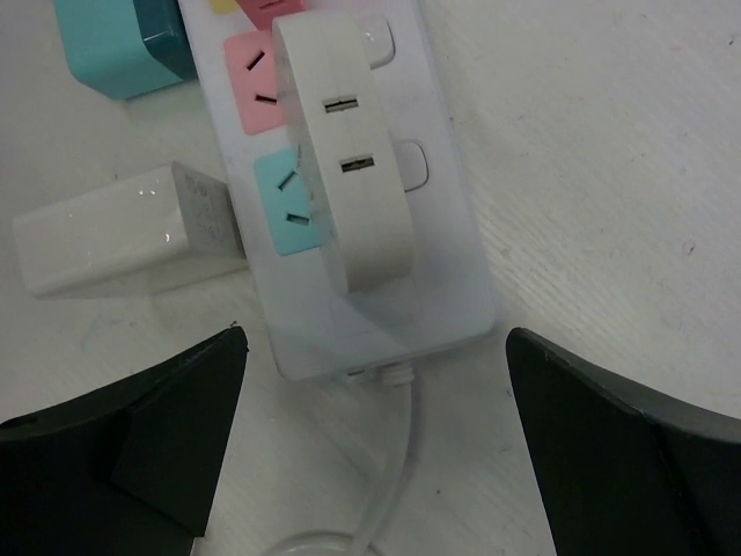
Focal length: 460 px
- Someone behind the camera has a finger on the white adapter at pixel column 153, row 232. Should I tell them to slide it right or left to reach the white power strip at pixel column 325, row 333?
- Right.
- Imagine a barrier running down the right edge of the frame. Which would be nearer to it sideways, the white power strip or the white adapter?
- The white power strip.
